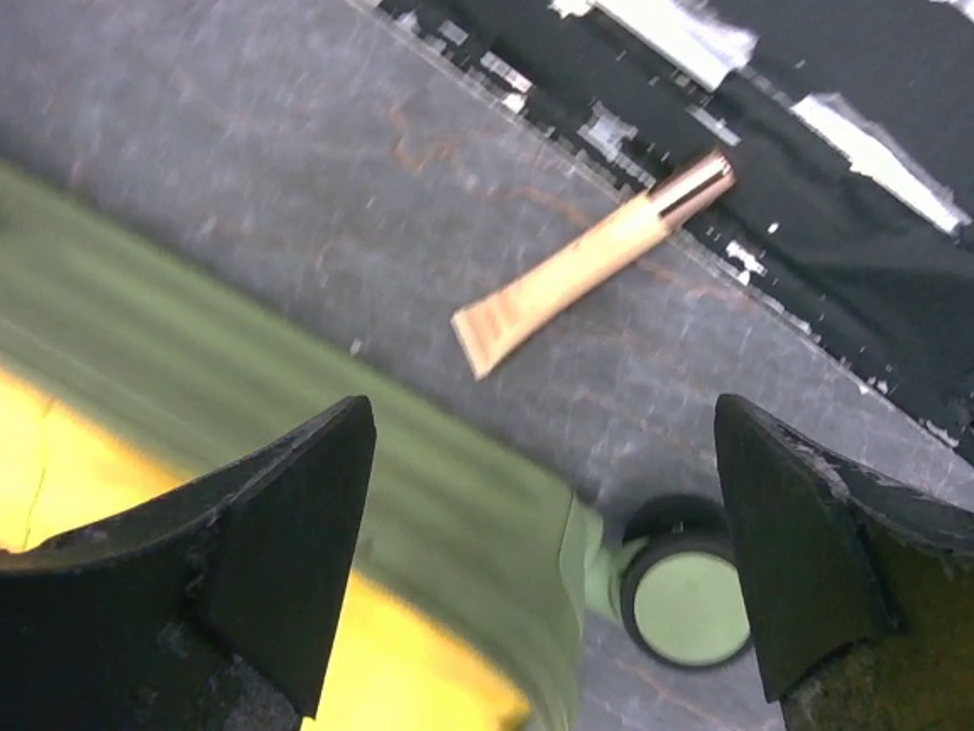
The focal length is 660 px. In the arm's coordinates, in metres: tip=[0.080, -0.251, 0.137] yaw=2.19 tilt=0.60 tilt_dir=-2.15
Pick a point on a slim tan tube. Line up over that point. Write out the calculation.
Slim tan tube: pixel (594, 261)
Where the gripper would land: (618, 275)
Offset right in the picture: about -0.007 m
Offset up in the picture: about 0.009 m
Picture right, in the arm's axes = (cos(yaw), sin(yaw)) = (cos(2.19), sin(2.19)) = (-0.580, 0.814)
Picture up, in the arm's axes = (-sin(yaw), cos(yaw)) = (-0.814, -0.580)
Move = offset right * picture right + offset up * picture up = -0.007 * (-0.580, 0.814) + 0.009 * (-0.814, -0.580) = (-0.003, -0.011) m
Target = tip + move = (0.080, -0.251) + (-0.003, -0.011) = (0.077, -0.262) m
Distance to move = sqrt((-0.003)^2 + (-0.011)^2) = 0.011 m
Lined up to begin with (within 0.02 m)? 0.011 < 0.02, so yes
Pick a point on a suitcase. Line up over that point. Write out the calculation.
Suitcase: pixel (339, 376)
Where the gripper would land: (618, 275)
Offset right in the picture: about -0.114 m
Offset up in the picture: about -0.045 m
Picture right, in the arm's axes = (cos(yaw), sin(yaw)) = (cos(2.19), sin(2.19)) = (-0.580, 0.814)
Picture up, in the arm's axes = (-sin(yaw), cos(yaw)) = (-0.814, -0.580)
Move = offset right * picture right + offset up * picture up = -0.114 * (-0.580, 0.814) + (-0.045) * (-0.814, -0.580) = (0.103, -0.067) m
Target = tip + move = (0.080, -0.251) + (0.103, -0.067) = (0.183, -0.318) m
Distance to move = sqrt(0.103^2 + (-0.067)^2) = 0.123 m
Lined up to begin with (within 0.02 m)? 0.123 >= 0.02, so no
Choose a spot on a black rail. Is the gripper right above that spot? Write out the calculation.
Black rail: pixel (812, 71)
Where the gripper would land: (618, 275)
Offset right in the picture: about 0.065 m
Offset up in the picture: about 0.075 m
Picture right, in the arm's axes = (cos(yaw), sin(yaw)) = (cos(2.19), sin(2.19)) = (-0.580, 0.814)
Picture up, in the arm's axes = (-sin(yaw), cos(yaw)) = (-0.814, -0.580)
Move = offset right * picture right + offset up * picture up = 0.065 * (-0.580, 0.814) + 0.075 * (-0.814, -0.580) = (-0.099, 0.009) m
Target = tip + move = (0.080, -0.251) + (-0.099, 0.009) = (-0.019, -0.242) m
Distance to move = sqrt((-0.099)^2 + 0.009^2) = 0.099 m
Lined up (within 0.02 m)? 0.099 >= 0.02, so no
